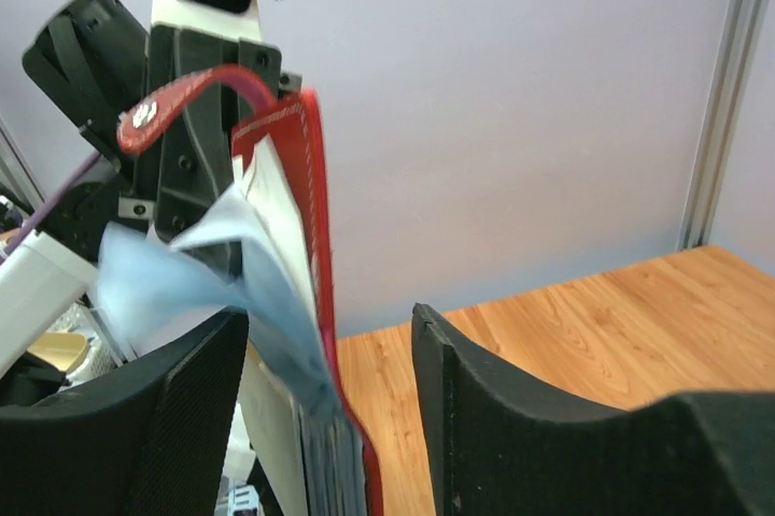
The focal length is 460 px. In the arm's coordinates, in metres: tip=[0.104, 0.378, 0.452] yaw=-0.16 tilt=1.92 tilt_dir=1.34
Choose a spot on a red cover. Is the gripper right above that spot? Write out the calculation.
Red cover: pixel (312, 215)
Spot straight below the gripper: (329, 315)
Error right in the image ≈ 0.005 m (measured in the arm's xy plane; from this camera angle, the point appears left of the landing spot)
Error up in the image ≈ -0.019 m (measured in the arm's xy plane; from this camera angle, the point appears above the landing spot)
Image right, in the arm's axes = (cos(yaw), sin(yaw)) = (cos(-0.16), sin(-0.16)) = (0.987, -0.159)
Image up, in the arm's axes = (-sin(yaw), cos(yaw)) = (0.159, 0.987)
Move = error right × image right + error up × image up = 0.005 × (0.987, -0.159) + (-0.019) × (0.159, 0.987) = (0.002, -0.020) m
New position = tip + move = (0.104, 0.378) + (0.002, -0.020) = (0.106, 0.358) m
Length of the move = √(0.002² + (-0.020)²) = 0.02010 m
Lined up (within 0.02 m)? 0.02010 ≥ 0.02, so no
